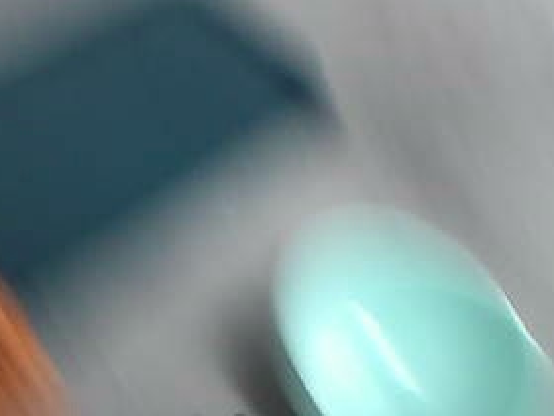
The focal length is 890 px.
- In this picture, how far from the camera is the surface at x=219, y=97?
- Approximately 0.541 meters.
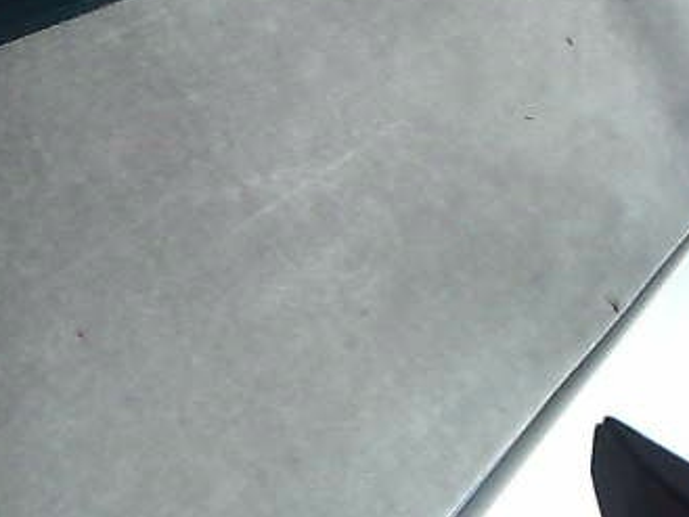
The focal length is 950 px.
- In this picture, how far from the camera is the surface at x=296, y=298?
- Approximately 0.393 meters.
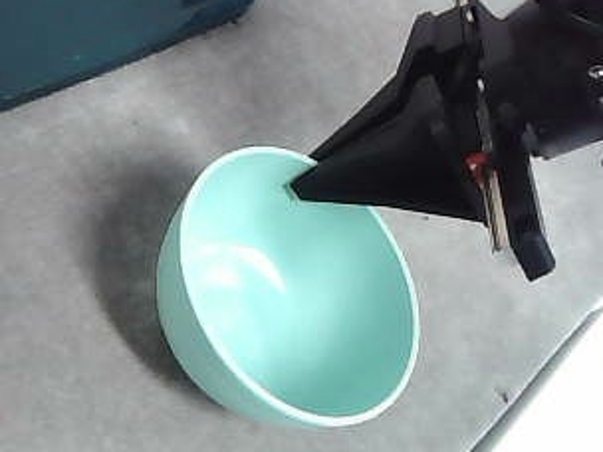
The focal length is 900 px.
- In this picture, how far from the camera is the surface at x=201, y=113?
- Approximately 0.458 meters.
